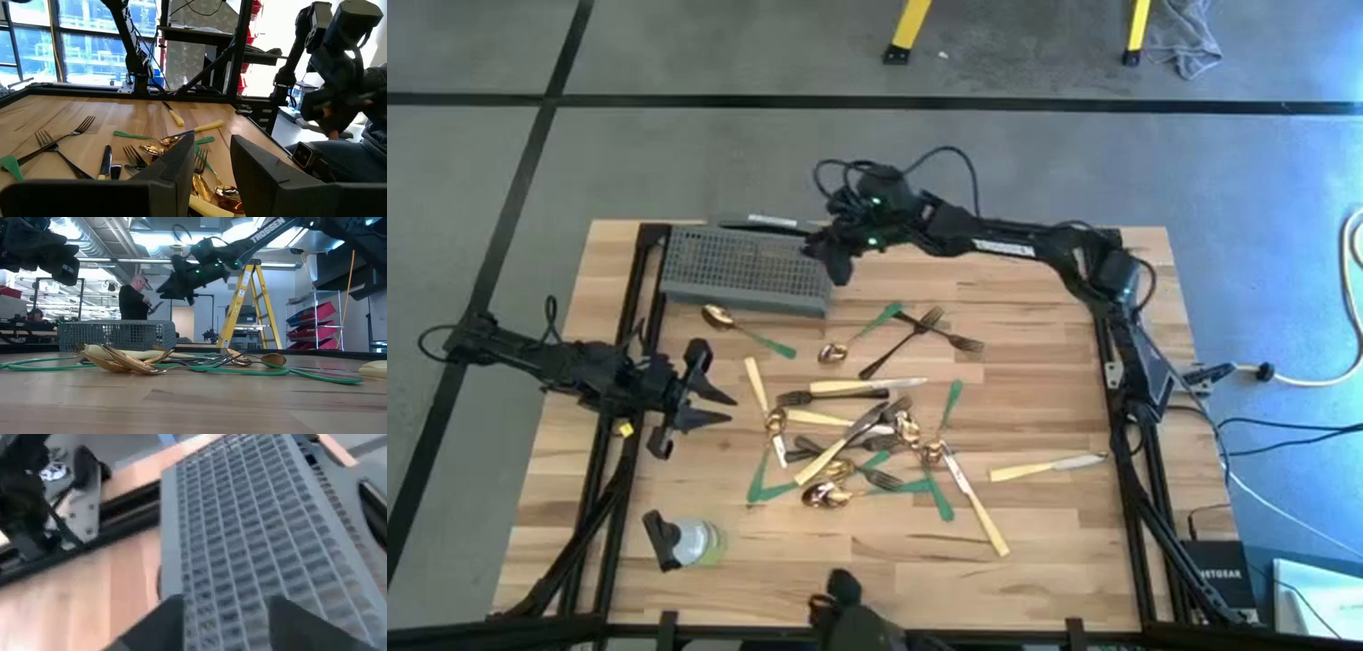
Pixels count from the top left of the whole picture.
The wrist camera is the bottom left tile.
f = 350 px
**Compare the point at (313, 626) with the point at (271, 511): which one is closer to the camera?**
Between the point at (313, 626) and the point at (271, 511), the one closer to the camera is the point at (313, 626).

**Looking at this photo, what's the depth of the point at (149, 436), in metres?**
The distance between the lens and the point at (149, 436) is 2.359 m.

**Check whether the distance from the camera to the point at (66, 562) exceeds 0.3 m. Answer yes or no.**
Yes.

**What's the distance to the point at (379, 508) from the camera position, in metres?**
Looking through the camera, the point at (379, 508) is about 0.321 m away.

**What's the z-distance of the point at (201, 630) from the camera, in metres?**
Seen from the camera, the point at (201, 630) lies at a depth of 0.213 m.

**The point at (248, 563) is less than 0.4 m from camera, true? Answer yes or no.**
Yes.

